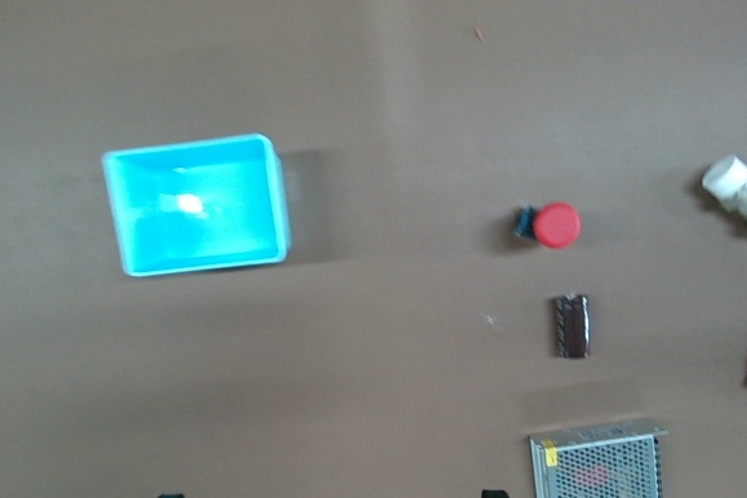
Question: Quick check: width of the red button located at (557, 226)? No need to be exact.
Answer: 4 centimeters

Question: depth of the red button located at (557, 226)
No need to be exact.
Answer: 42 centimeters

